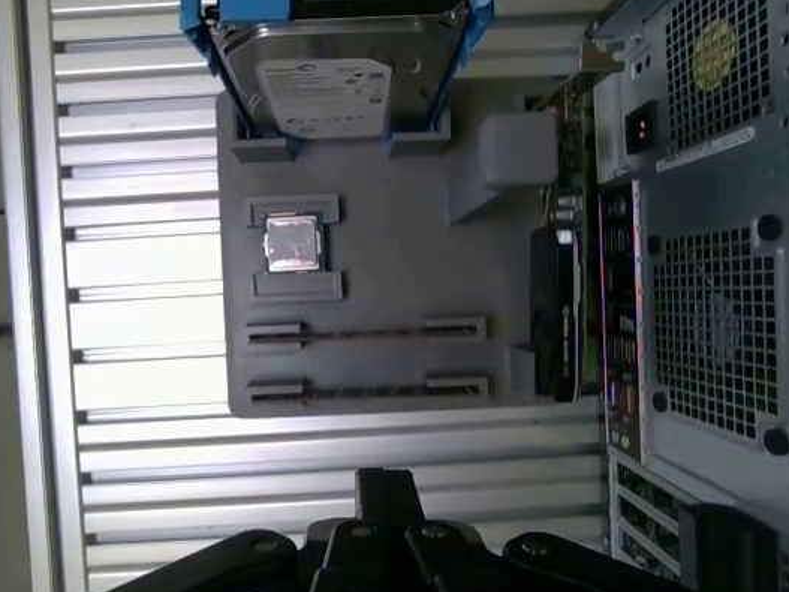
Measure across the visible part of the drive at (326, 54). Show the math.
Real size ≈ 11.0 cm
Opposite edges: (208, 57), (469, 51)
Apparent size = √((469 − 208)² + (57 − 51)²) = 261 px
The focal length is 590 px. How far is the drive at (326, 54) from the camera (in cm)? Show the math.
Depth = focal length × real size / apparent size = 590 × 11.0 / 261 = 24.9 cm
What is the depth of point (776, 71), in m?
0.22
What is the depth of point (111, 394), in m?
0.38
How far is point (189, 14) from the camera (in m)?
0.21
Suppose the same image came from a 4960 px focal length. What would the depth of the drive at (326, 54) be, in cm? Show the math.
Depth = focal length × real size / apparent size = 4960 × 11.0 / 261 = 209.0 cm
